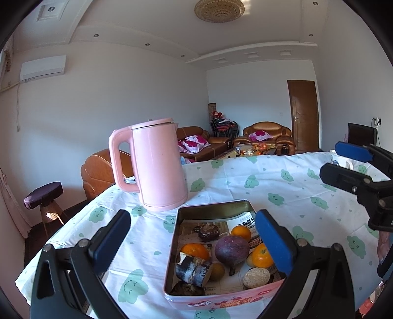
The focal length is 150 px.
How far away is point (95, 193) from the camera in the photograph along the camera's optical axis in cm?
155.2

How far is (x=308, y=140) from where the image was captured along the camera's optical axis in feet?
10.847

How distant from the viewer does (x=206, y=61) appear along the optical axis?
3.561 meters

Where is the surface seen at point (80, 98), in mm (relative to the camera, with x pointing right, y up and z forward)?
(-1742, 1082, 1661)

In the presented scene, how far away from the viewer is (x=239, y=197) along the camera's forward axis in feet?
1.284

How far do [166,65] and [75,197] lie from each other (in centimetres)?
341.2

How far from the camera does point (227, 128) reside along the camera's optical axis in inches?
156.89

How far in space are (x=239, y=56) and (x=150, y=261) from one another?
15.215ft

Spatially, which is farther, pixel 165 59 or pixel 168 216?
pixel 165 59

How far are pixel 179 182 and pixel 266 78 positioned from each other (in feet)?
15.009

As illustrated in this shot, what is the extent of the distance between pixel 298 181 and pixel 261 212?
440mm

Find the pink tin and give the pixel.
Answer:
[221, 301]

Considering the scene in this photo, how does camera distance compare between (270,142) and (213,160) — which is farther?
(270,142)

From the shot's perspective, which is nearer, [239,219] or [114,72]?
[239,219]

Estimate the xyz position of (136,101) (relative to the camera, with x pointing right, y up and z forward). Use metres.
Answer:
(-1.072, 1.270, 2.559)

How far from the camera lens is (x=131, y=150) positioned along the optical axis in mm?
349

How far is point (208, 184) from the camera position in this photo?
19.05 inches

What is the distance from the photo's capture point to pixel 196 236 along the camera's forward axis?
27.1 cm
